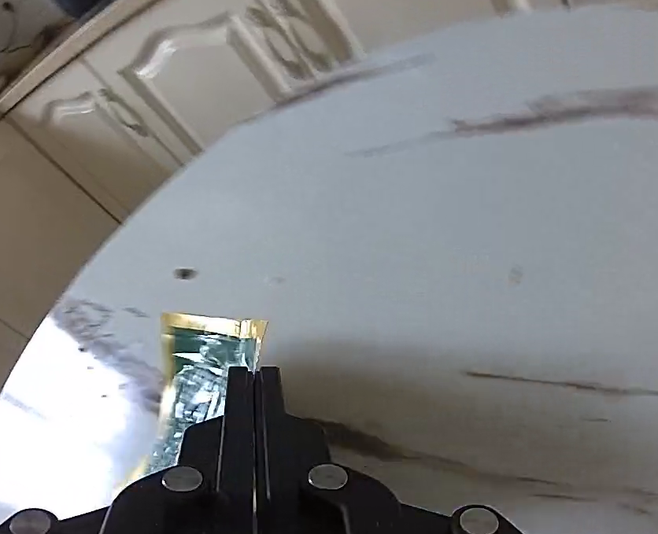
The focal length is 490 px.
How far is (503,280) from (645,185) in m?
0.064

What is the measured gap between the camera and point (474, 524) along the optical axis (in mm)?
70

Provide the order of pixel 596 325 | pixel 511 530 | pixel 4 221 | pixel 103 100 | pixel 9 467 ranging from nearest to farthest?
pixel 511 530, pixel 596 325, pixel 9 467, pixel 103 100, pixel 4 221

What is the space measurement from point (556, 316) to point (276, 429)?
89 mm

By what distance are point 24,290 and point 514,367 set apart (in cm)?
121.8

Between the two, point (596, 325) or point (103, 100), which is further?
point (103, 100)

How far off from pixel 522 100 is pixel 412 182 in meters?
0.064

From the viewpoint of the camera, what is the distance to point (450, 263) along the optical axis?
0.542ft

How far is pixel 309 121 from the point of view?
26.5 centimetres

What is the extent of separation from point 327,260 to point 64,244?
118.3cm

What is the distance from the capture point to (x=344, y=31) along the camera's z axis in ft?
2.057

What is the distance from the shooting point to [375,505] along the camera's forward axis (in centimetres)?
7.4

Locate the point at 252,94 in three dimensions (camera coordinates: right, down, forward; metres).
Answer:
(-0.123, -0.290, 0.775)

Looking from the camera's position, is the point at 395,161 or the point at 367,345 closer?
the point at 367,345

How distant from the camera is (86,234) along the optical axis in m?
1.210

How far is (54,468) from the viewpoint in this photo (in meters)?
0.191

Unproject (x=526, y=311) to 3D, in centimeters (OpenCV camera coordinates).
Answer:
(6.1, 1.4, 14.0)

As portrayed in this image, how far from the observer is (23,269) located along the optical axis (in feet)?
3.414

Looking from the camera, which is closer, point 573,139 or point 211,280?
point 573,139

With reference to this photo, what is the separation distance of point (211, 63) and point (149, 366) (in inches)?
26.08

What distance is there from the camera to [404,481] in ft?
0.410

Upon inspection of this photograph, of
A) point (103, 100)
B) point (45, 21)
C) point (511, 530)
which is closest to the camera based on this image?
point (511, 530)

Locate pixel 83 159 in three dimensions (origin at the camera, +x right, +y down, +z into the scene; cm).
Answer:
(-59.6, -26.8, 106.7)
